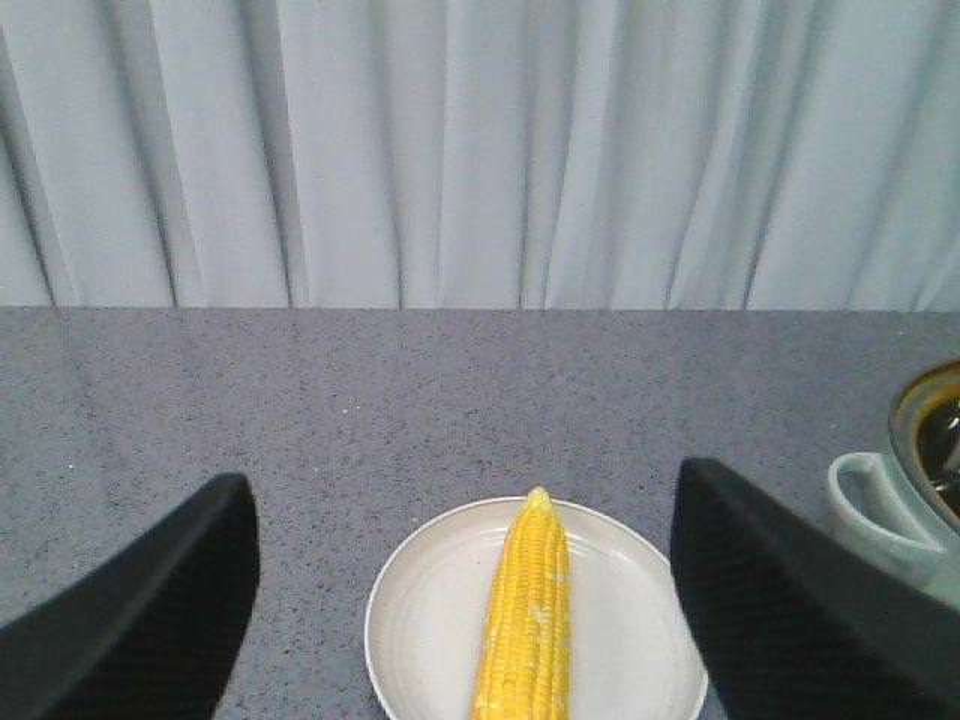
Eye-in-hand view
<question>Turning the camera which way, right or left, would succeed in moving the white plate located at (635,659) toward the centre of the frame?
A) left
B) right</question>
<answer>B) right</answer>
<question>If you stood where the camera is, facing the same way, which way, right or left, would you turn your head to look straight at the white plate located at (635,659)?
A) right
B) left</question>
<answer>A) right</answer>
